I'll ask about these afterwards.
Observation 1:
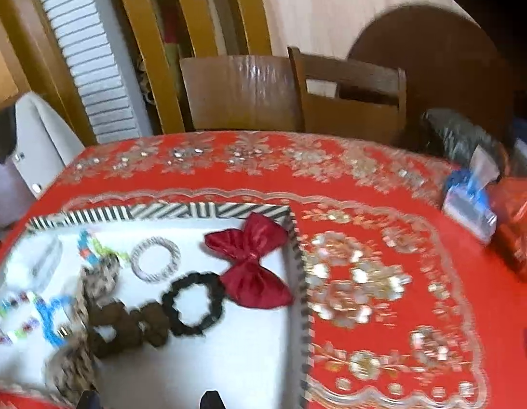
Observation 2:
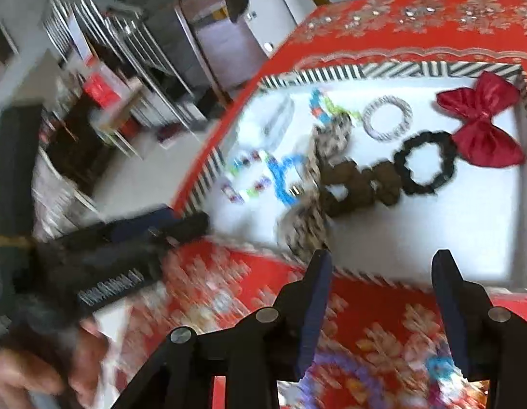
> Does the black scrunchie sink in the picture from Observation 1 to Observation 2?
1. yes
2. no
2
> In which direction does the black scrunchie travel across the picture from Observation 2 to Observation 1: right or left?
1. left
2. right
1
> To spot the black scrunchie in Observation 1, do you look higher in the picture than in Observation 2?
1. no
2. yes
1
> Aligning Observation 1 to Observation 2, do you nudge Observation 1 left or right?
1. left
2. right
2
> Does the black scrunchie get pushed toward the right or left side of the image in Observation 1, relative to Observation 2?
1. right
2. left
2
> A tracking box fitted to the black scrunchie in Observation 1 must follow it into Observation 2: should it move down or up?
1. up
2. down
1
